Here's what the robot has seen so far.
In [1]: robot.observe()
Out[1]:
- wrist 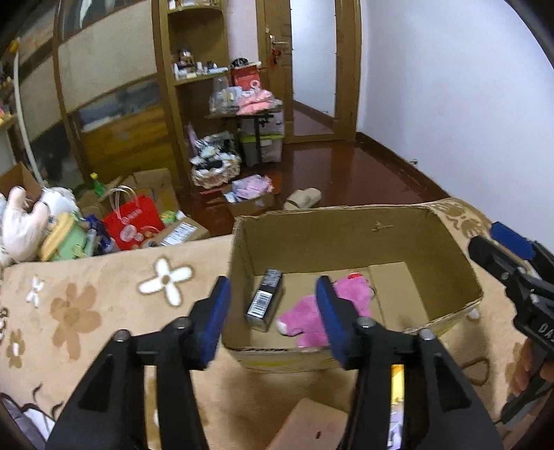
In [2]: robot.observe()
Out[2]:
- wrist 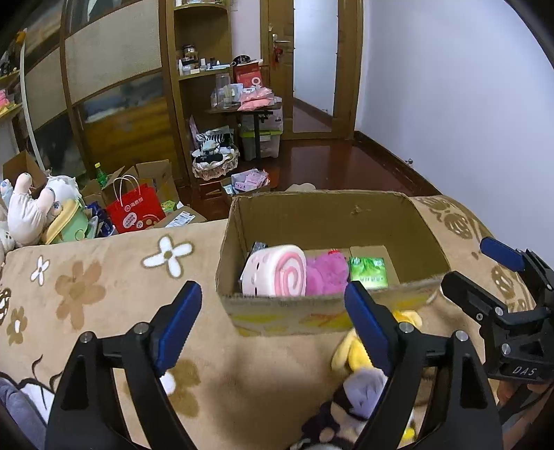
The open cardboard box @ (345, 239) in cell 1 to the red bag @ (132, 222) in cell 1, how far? Approximately 32 inches.
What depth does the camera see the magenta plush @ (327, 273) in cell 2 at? Somewhere near 10 inches.
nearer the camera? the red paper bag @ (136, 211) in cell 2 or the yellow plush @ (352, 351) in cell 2 That would be the yellow plush.
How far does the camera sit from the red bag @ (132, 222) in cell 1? The red bag @ (132, 222) in cell 1 sits about 28 inches away.
